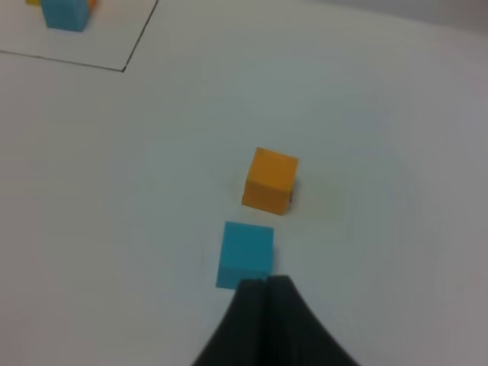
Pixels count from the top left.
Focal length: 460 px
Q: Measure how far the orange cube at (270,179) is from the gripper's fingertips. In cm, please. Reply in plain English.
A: Distance from the fingertips to the orange cube at (270,179): 28.4 cm.
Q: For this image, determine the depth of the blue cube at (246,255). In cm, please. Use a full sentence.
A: From the lens, the blue cube at (246,255) is about 35.5 cm away.
